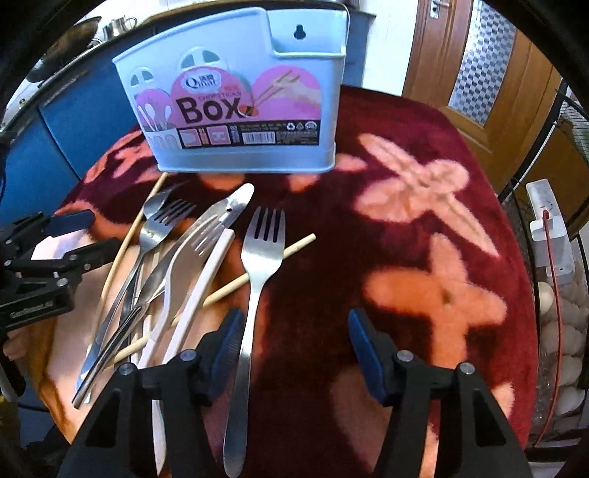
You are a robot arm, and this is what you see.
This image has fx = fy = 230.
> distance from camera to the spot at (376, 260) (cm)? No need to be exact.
The spot at (376, 260) sits about 13 cm away.
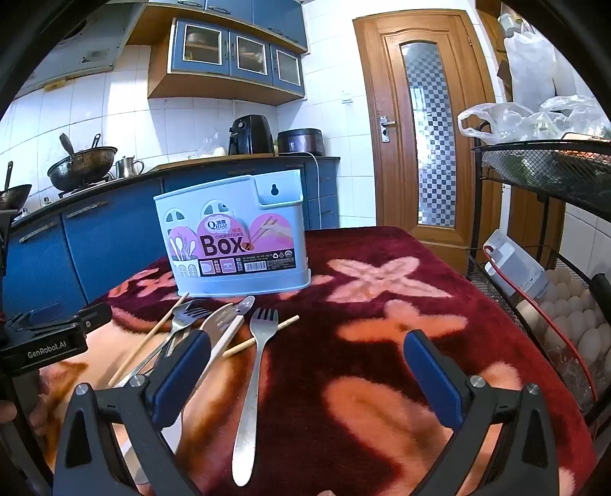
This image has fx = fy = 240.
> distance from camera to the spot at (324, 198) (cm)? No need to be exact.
The spot at (324, 198) sits about 152 cm away.
